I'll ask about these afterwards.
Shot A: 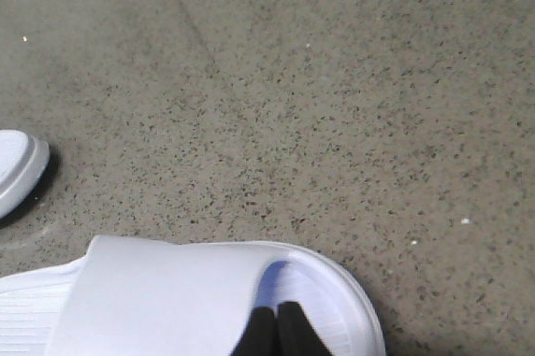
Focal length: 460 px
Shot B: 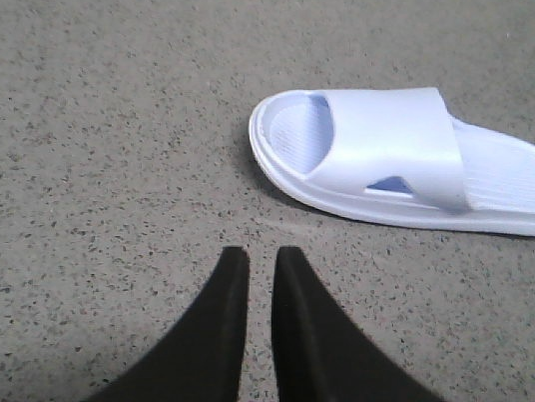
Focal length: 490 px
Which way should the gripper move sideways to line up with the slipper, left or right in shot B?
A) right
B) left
A
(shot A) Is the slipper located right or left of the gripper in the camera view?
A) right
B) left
B
